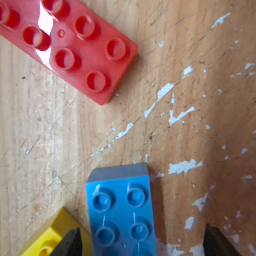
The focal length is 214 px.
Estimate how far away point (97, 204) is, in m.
0.10
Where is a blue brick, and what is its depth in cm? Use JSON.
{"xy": [124, 239], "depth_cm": 10.7}
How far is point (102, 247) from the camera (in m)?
0.11
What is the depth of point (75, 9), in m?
0.10
